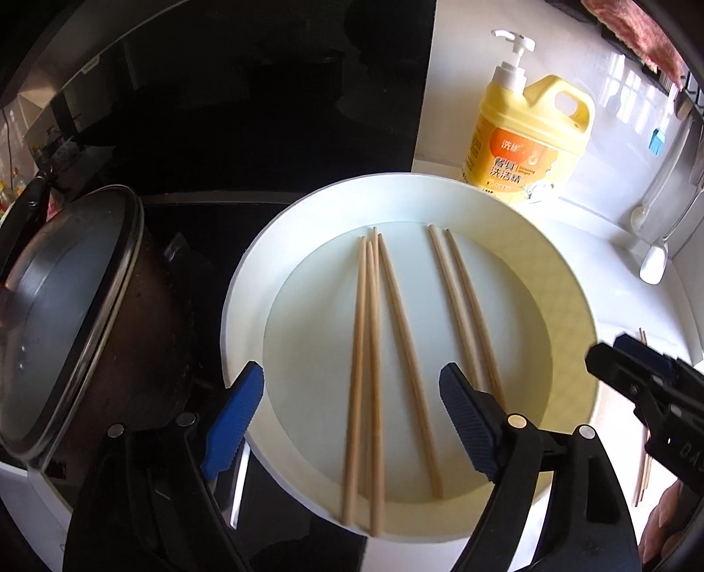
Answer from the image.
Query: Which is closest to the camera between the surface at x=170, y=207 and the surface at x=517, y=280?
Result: surface at x=517, y=280
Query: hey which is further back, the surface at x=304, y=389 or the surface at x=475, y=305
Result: surface at x=475, y=305
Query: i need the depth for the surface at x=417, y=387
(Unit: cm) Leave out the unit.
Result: 18.8
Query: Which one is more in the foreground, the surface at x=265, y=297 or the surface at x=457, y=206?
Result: surface at x=265, y=297
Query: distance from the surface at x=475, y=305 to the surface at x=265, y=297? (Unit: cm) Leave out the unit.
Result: 18.1
